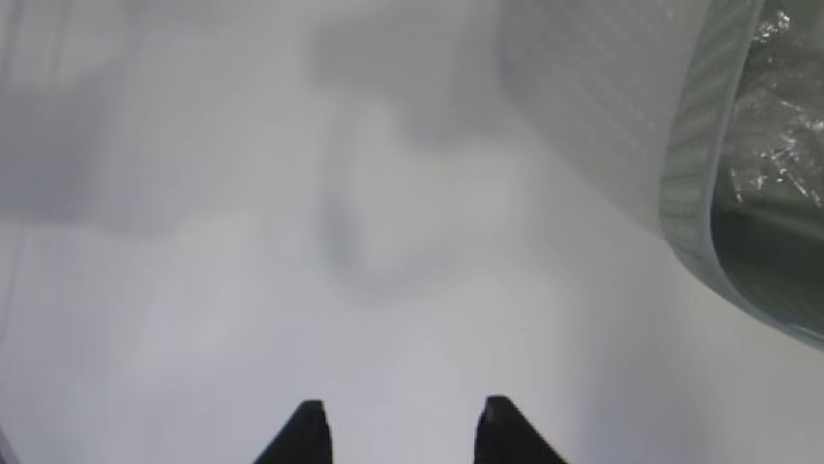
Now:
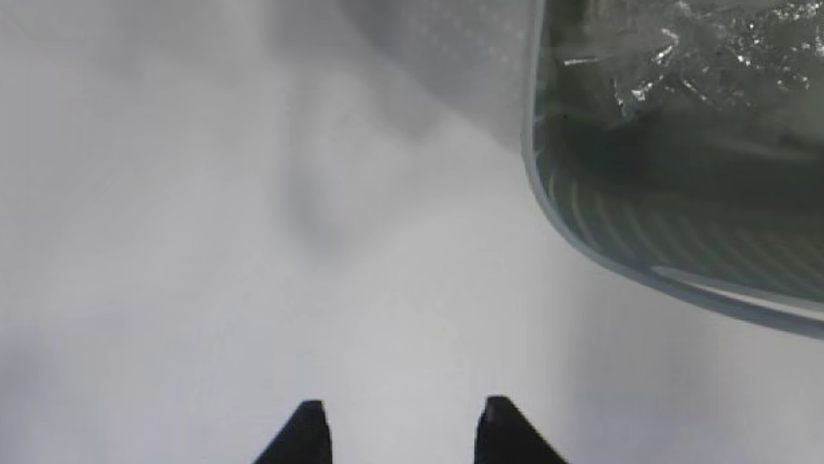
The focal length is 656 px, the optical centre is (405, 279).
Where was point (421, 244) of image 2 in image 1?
[541, 290]
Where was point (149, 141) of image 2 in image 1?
[317, 178]
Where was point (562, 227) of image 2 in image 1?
[724, 281]
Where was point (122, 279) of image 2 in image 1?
[274, 293]
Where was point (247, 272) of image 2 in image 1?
[384, 298]
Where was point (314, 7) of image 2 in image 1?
[476, 83]
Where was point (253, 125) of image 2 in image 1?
[410, 174]
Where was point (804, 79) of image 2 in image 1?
out of view
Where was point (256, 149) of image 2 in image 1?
[409, 194]
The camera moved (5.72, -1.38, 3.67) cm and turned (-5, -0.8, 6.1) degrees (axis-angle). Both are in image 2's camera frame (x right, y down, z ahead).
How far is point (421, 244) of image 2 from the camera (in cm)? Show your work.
Match in image 1: (541, 290)
Lens distortion: small
With the camera's turn undone = (541, 290) rotated by (5, 0.8, -6.1) degrees = (548, 218)
Disparity in x = 548 - 421 = 127 px
Pixels from centre = 548 - 405 = 143 px
Depth = (focal length * move right - pixels from centre * move ahead) / disparity = (656 * 5.72 - 143 * 3.67) / 127 = (3752.32 - 524.81) / 127 = 3227.51 / 127 = 25.4 cm
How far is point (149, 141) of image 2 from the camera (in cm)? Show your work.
Match in image 1: (317, 178)
Lens distortion: small
With the camera's turn undone = (317, 178) rotated by (5, 0.8, -6.1) degrees = (311, 128)
Disparity in x = 311 - 149 = 162 px
Pixels from centre = 311 - 405 = -94 px
Depth = (focal length * move right - pixels from centre * move ahead) / disparity = (656 * 5.72 - (-94) * 3.67) / 162 = (3752.32 - (-344.98)) / 162 = 4097.3 / 162 = 25.3 cm
